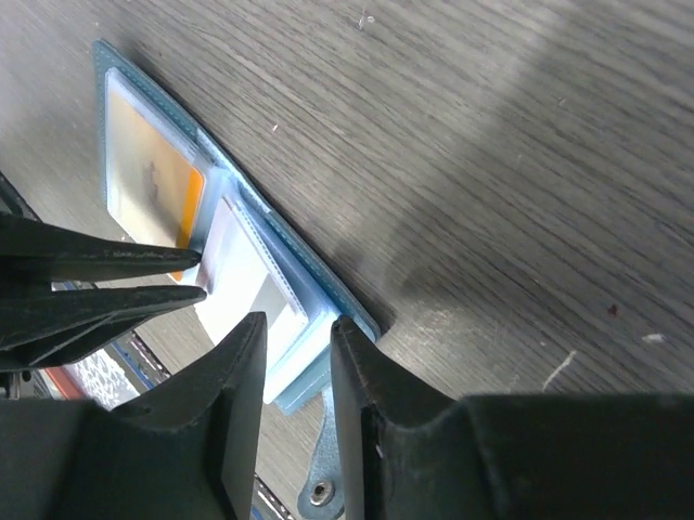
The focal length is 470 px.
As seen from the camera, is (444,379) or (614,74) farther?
(444,379)

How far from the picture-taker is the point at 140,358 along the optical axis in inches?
15.63

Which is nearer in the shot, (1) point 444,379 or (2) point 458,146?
(2) point 458,146

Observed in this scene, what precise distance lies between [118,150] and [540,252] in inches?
7.04

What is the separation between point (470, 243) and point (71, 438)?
0.10 m

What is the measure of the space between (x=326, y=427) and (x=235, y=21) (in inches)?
5.67

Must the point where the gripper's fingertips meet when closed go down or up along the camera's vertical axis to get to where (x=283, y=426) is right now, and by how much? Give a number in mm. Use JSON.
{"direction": "down", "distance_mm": 72}

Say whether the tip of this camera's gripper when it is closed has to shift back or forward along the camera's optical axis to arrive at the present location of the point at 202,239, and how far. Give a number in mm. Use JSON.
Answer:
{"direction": "forward", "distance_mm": 45}

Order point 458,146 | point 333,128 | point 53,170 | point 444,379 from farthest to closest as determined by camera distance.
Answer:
1. point 53,170
2. point 444,379
3. point 333,128
4. point 458,146

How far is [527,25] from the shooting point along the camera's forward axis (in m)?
0.09

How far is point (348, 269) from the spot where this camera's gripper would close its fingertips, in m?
0.03

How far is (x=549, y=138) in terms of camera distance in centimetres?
9.7

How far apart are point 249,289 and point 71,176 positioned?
0.20 m

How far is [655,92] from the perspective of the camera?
8.3 centimetres

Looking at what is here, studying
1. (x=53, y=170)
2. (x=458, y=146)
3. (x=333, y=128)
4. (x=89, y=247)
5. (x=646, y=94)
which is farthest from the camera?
(x=53, y=170)

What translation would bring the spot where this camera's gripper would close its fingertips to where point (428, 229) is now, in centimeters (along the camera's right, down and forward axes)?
(3.8, -2.8, -2.1)

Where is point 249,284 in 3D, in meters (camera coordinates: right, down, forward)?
(-0.038, 0.009, 0.179)

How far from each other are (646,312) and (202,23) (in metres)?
0.14

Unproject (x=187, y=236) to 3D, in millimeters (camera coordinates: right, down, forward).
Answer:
(-70, -10, 200)

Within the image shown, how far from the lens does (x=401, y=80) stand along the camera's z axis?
111 millimetres

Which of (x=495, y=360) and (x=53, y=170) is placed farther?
(x=53, y=170)

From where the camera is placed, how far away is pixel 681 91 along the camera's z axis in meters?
0.08

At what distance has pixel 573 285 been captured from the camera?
0.356 feet

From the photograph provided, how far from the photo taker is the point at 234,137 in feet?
0.53

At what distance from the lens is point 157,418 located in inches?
2.59

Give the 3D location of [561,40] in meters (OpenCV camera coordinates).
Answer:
(0.038, -0.039, 0.088)

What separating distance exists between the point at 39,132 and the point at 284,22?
0.840 ft
